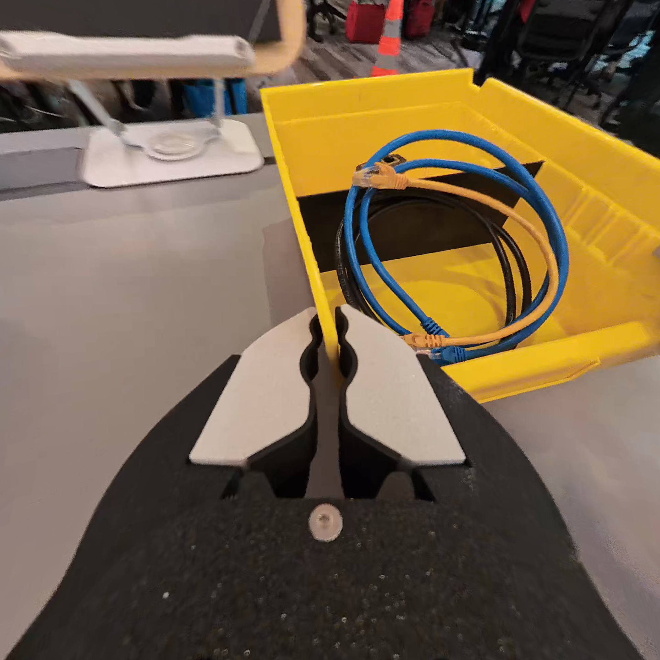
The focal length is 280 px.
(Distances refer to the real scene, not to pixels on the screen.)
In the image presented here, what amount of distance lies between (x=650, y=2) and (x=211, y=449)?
3978 mm

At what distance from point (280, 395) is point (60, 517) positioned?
20.0 cm

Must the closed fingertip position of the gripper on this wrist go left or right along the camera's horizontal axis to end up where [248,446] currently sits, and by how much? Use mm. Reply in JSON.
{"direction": "left", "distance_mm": 18}

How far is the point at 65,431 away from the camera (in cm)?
19.6

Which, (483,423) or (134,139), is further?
(134,139)

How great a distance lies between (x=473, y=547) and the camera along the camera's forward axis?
46mm

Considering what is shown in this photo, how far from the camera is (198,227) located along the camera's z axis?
32.4 centimetres

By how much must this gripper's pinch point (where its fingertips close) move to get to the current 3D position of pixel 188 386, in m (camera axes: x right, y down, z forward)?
(-0.111, 0.055, 0.077)

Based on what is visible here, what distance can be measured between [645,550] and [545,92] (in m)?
4.066

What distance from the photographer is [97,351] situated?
0.230 m

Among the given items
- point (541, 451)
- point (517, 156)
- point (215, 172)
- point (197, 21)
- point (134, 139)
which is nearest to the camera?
point (541, 451)

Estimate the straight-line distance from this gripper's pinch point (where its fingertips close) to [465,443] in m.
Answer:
0.092

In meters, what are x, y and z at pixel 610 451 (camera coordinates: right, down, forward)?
(0.216, 0.093, 0.213)

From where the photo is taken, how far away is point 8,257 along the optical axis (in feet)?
0.913

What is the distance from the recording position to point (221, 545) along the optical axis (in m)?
0.046

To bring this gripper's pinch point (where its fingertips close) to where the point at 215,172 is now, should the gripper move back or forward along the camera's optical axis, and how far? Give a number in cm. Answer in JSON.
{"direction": "forward", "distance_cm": 23.7}

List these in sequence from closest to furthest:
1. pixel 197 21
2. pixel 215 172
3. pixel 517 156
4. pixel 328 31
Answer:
pixel 517 156 < pixel 197 21 < pixel 215 172 < pixel 328 31

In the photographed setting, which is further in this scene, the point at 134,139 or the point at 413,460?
the point at 134,139

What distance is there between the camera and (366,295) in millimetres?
185

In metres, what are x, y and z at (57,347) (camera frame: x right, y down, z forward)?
(-0.226, 0.014, 0.230)

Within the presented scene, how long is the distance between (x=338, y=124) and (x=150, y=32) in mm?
186

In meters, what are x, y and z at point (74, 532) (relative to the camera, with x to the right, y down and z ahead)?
(-0.153, 0.122, 0.166)

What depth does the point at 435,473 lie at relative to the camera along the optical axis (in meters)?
0.061

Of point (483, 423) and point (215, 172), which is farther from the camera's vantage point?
point (215, 172)

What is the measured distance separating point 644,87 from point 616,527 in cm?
202.2

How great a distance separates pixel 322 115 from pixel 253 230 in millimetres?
136

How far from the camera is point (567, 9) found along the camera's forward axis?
5.964 ft
